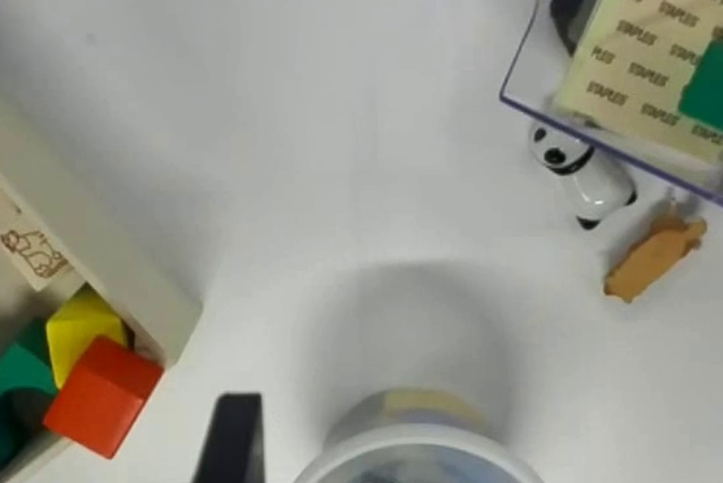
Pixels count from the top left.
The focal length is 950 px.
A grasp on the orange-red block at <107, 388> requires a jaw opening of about 2.9 centimeters.
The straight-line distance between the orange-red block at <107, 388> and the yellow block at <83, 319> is 3.7 centimeters.
